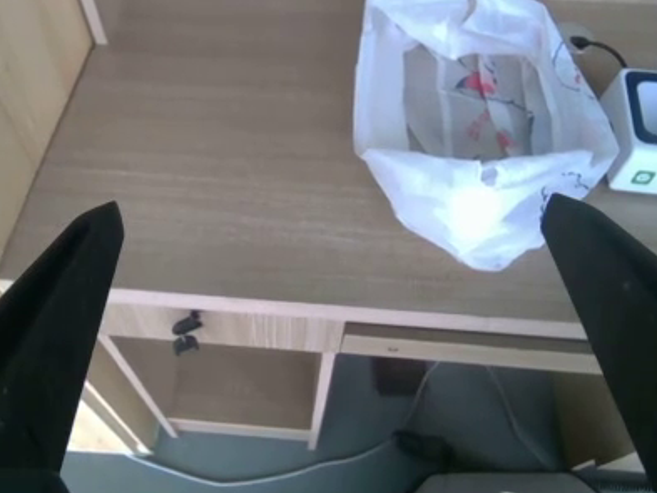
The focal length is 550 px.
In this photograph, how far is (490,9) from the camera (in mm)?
591

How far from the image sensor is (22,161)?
51.0 cm

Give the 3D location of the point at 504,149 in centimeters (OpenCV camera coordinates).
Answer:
(18.3, -10.2, 60.3)

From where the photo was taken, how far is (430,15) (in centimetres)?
60.6

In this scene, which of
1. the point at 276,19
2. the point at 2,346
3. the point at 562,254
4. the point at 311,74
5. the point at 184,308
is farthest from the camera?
the point at 276,19

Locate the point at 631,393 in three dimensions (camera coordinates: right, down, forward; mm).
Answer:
(53, 26, 104)

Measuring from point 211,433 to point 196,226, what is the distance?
722mm

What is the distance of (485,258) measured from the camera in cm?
49.3

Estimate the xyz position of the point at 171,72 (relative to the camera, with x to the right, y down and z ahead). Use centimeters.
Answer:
(-18.4, -20.4, 63.6)

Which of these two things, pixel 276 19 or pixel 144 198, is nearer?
pixel 144 198

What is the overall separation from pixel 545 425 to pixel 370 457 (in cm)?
36.7

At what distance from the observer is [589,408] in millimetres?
1085

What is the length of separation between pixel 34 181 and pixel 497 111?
1.627ft

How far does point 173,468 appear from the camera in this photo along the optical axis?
107.0 cm

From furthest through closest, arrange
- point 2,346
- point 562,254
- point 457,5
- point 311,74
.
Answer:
point 311,74, point 457,5, point 562,254, point 2,346

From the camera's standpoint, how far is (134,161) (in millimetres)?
557

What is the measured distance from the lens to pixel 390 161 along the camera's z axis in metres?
0.472

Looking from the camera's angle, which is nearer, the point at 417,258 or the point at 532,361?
the point at 417,258

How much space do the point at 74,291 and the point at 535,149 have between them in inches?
22.08

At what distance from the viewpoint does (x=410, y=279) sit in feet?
1.663

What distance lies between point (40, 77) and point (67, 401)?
0.534m

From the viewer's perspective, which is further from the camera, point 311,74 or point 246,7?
point 246,7

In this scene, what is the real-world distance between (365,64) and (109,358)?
537mm
